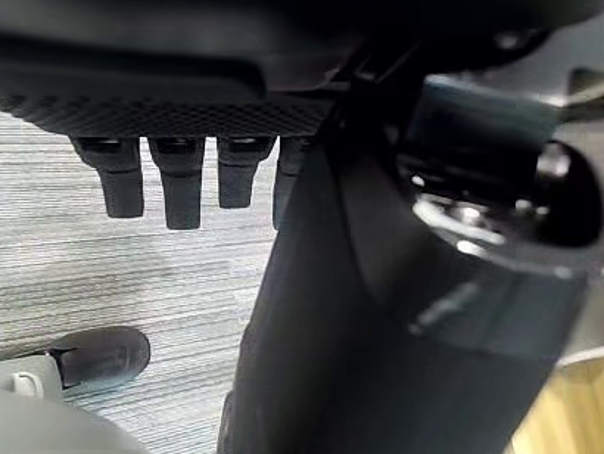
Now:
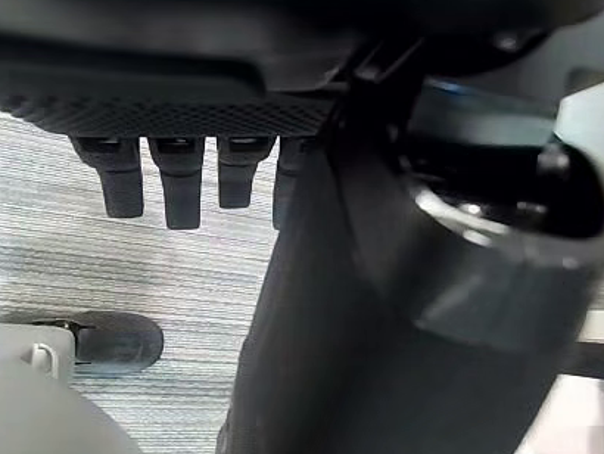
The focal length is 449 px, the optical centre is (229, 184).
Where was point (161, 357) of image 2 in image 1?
[151, 361]
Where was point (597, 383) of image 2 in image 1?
hidden
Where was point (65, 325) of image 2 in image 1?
[46, 353]
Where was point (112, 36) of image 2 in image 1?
on the gripper
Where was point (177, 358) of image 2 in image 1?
[167, 358]
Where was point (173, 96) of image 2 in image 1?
on the gripper
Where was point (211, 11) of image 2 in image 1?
on the gripper
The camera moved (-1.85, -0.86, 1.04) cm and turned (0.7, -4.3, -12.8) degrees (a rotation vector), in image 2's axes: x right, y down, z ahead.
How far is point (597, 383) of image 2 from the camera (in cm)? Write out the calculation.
Same point in image 1: hidden, so can't triangulate
Depth ≈ 37.1 cm
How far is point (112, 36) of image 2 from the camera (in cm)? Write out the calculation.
Same point in image 1: it moves with the camera, so can't triangulate
Depth ≈ 6.0 cm
